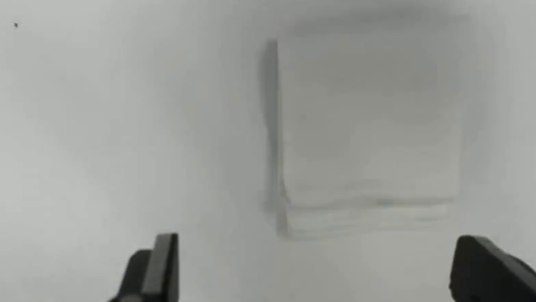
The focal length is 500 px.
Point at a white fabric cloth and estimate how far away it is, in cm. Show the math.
Location: (371, 76)
Edges: (370, 23), (376, 228)
Size in the image = √((376 - 370)² + (228 - 23)²) = 205 px
Actual size ≈ 18.1 cm
Distance = focal length · actual size / size in the image = 500 · 18.1 / 205 = 44.1 cm
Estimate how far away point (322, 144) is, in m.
0.435
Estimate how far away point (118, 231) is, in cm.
48.1
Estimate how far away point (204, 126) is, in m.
0.436
